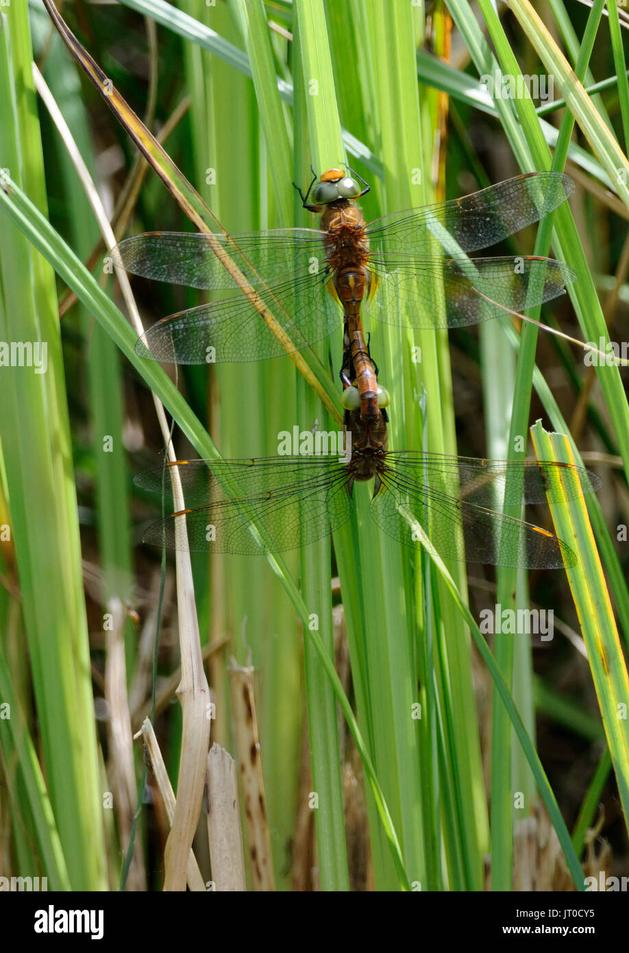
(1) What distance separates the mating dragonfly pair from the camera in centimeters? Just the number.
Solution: 17.9
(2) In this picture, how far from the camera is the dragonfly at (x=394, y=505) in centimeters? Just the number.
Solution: 17.3
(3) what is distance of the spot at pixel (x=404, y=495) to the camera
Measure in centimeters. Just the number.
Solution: 17.6
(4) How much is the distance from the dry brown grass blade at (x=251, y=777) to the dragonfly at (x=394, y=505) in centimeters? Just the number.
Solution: 6.4
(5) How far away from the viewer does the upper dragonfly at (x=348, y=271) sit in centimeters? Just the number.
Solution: 17.8
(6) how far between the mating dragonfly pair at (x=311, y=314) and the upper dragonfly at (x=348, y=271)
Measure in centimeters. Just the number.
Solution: 1.1
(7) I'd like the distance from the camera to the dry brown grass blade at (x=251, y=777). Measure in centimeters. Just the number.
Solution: 18.2
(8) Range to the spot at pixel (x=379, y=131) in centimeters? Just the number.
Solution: 17.1
